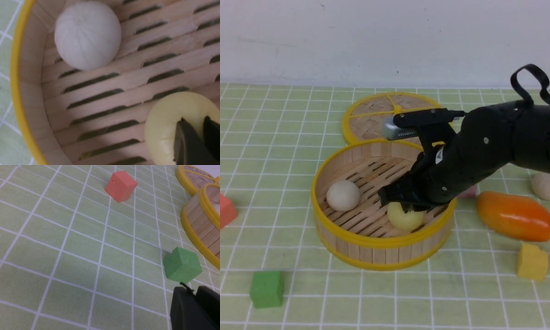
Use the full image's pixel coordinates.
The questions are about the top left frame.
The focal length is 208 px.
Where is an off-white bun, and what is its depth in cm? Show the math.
Pixel: (87, 34)
Edges: (56, 45), (120, 25)
Span in the image = √((120 − 56)² + (45 − 25)²) = 67 px
Actual span ≈ 5.2 cm
Depth = focal length × actual span / span in the image = 208 × 5.2 / 67 = 16.1 cm
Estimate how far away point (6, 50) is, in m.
0.245
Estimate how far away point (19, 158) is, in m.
0.221
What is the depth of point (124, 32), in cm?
17.9
